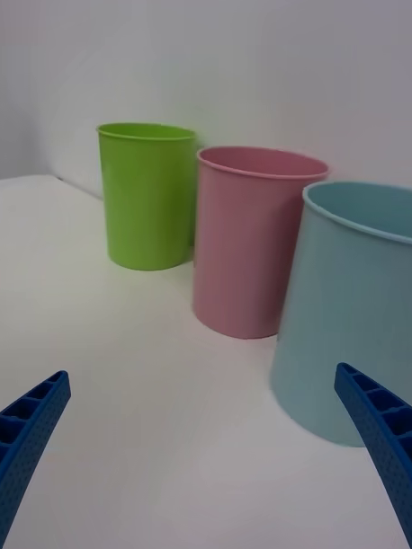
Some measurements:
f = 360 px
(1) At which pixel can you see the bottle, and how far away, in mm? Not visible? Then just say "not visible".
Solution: not visible
(2) Point to a pink bin. Not visible? Then just say "not visible".
Solution: [248, 247]
(3) Which one is deeper in the image, the spot at pixel [244, 139] or the spot at pixel [96, 10]?
Solution: The spot at pixel [96, 10].
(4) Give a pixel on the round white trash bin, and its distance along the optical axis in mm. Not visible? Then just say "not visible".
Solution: not visible
